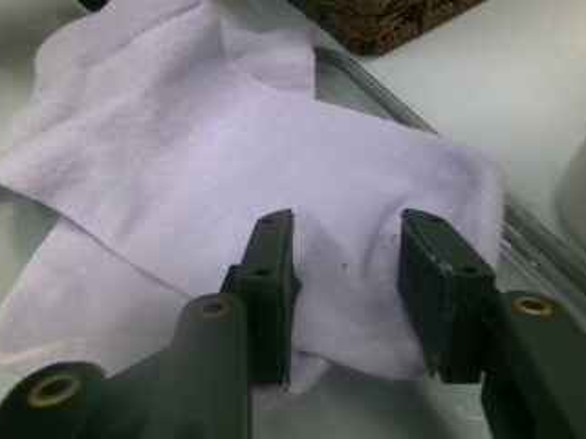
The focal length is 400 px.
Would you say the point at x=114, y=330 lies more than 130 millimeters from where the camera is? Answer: nope
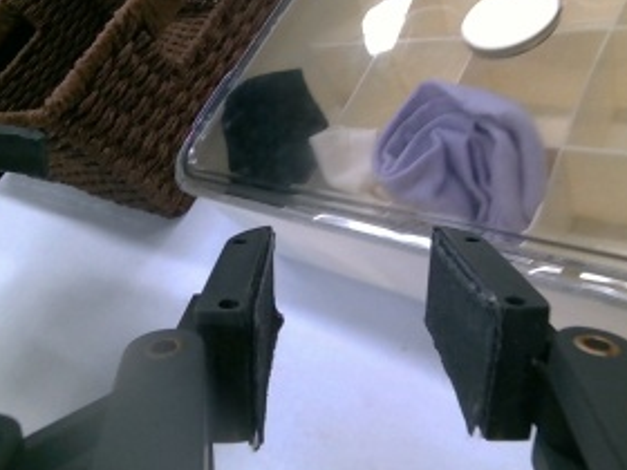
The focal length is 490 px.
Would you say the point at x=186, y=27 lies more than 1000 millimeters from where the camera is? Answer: nope
